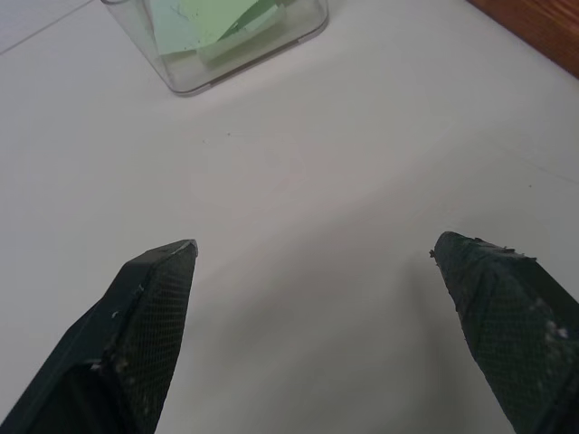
depth excess of the spot at [514, 22] over the spot at [481, 254]: 7.9 cm
nearest pick (the spot at [370, 276], the spot at [149, 99]): The spot at [370, 276]
depth at the spot at [519, 416]: 6.7 cm
measured depth of the spot at [154, 412]: 6.9 cm
the spot at [488, 19] range from camera: 17.4 cm
true distance the spot at [481, 254] to the spot at [149, 99]: 18.6 cm
